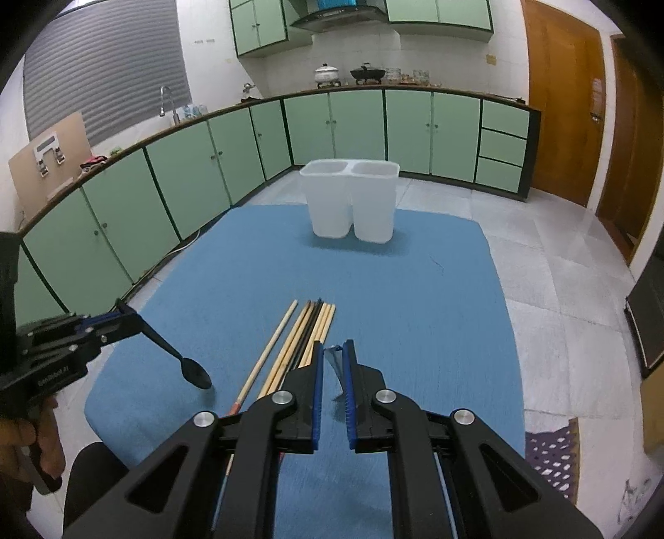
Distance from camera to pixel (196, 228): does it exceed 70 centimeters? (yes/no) yes
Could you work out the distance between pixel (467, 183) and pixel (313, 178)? approx. 186 centimeters
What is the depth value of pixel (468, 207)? approx. 151 centimeters
